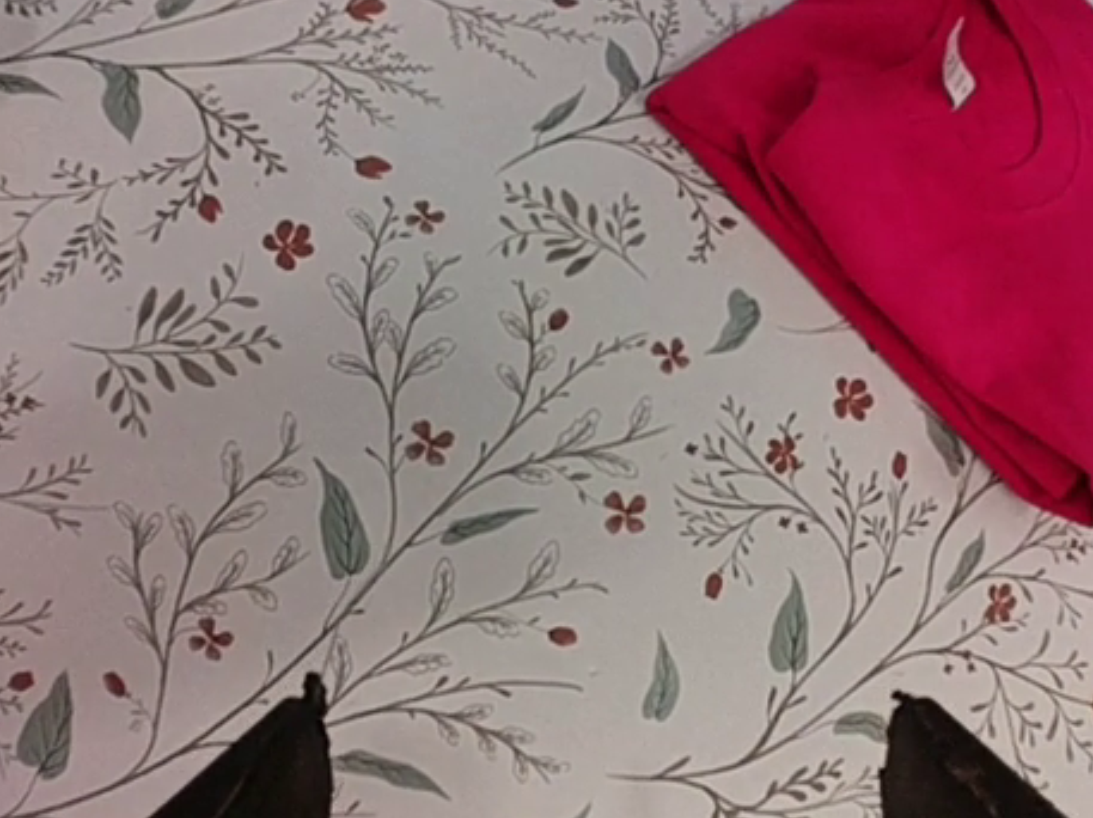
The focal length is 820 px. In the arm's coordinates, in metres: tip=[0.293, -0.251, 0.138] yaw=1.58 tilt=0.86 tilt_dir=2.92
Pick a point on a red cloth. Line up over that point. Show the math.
Red cloth: pixel (1008, 237)
Going straight down, the gripper lands at: (487, 688)
Offset right in the image ~ 0.201 m
Offset up in the image ~ 0.162 m
Image right, in the arm's axes = (cos(yaw), sin(yaw)) = (cos(1.58), sin(1.58)) = (-0.009, 1.000)
Image up, in the arm's axes = (-sin(yaw), cos(yaw)) = (-1.000, -0.009)
Move = offset right * image right + offset up * image up = 0.201 * (-0.009, 1.000) + 0.162 * (-1.000, -0.009) = (-0.164, 0.200) m
New position = tip + move = (0.293, -0.251) + (-0.164, 0.200) = (0.129, -0.051) m
Distance to move = sqrt((-0.164)**2 + 0.200**2) = 0.259 m
Already lined up (within 0.02 m)? 0.259 >= 0.02, so no
